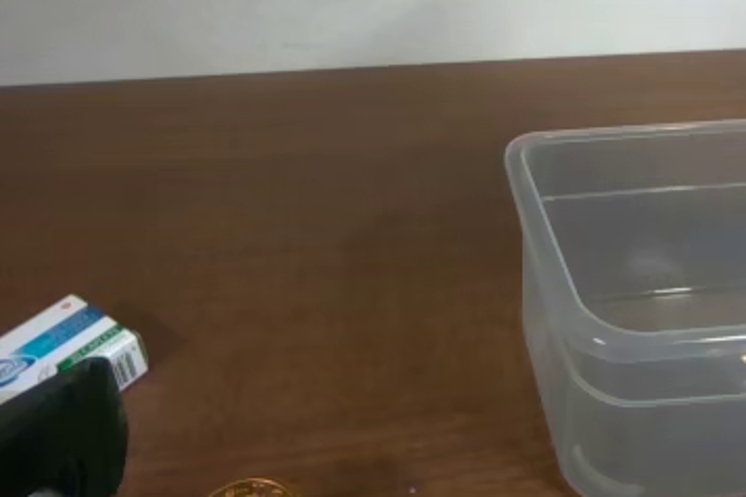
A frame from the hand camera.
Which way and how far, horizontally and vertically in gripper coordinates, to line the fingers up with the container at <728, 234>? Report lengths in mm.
Move the gripper 138 millimeters to the right and 117 millimeters down.

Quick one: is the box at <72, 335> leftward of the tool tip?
yes

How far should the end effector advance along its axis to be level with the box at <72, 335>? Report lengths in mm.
163 millimeters or so.

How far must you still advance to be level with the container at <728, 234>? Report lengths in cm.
Still 22.1 centimeters.

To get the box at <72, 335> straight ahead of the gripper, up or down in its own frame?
In the gripper's frame, pointing straight at the box at <72, 335> requires the gripper to move down.

